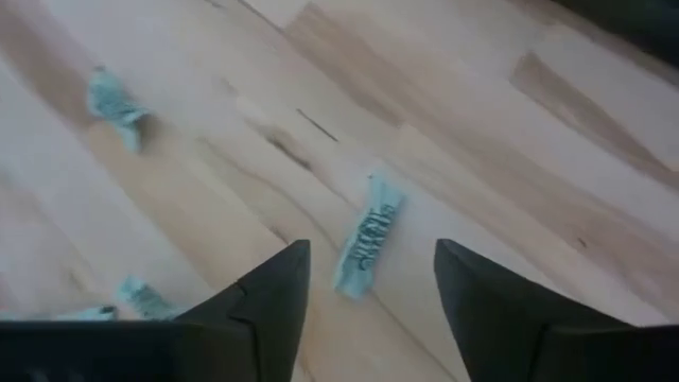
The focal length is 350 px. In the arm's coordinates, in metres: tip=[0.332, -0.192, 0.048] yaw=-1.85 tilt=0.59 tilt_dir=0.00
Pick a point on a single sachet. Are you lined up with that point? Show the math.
Single sachet: at (367, 238)
Going straight down, the gripper lands at: (386, 257)
Error right in the picture ≈ -0.008 m
Error up in the picture ≈ 0.008 m
Picture right, in the arm's axes = (cos(yaw), sin(yaw)) = (cos(-1.85), sin(-1.85)) = (-0.276, -0.961)
Picture up, in the arm's axes = (-sin(yaw), cos(yaw)) = (0.961, -0.276)
Move = error right × picture right + error up × picture up = -0.008 × (-0.276, -0.961) + 0.008 × (0.961, -0.276) = (0.010, 0.005) m
Target = tip + move = (0.332, -0.192) + (0.010, 0.005) = (0.342, -0.187) m
Length of the move = √(0.010² + 0.005²) = 0.011 m
Lined up (within 0.02 m)? 0.011 < 0.02, so yes
